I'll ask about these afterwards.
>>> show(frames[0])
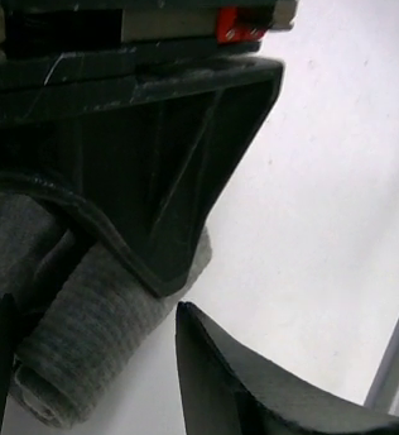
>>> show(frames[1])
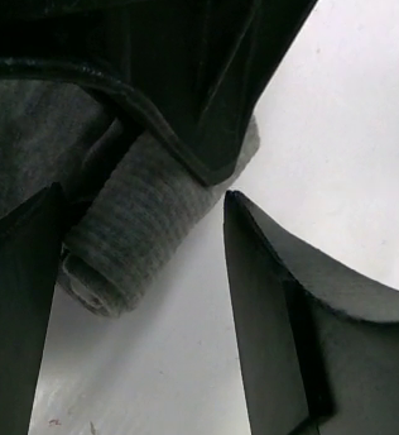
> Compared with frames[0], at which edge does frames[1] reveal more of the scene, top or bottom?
Bottom
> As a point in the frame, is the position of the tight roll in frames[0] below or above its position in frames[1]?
Below
